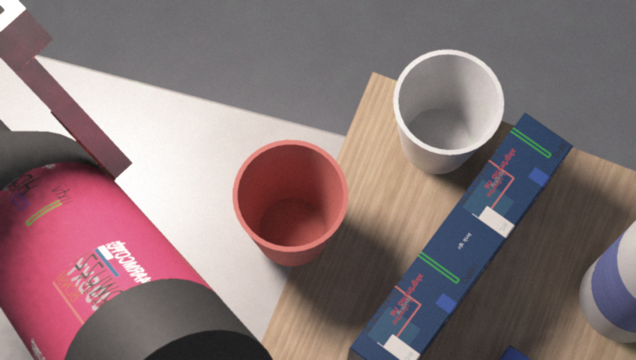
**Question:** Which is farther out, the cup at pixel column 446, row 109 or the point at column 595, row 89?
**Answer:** point at column 595, row 89

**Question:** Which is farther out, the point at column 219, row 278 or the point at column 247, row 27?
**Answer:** point at column 247, row 27

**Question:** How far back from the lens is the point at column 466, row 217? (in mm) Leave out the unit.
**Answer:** 838

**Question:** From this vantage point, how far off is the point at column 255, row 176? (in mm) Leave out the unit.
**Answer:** 858

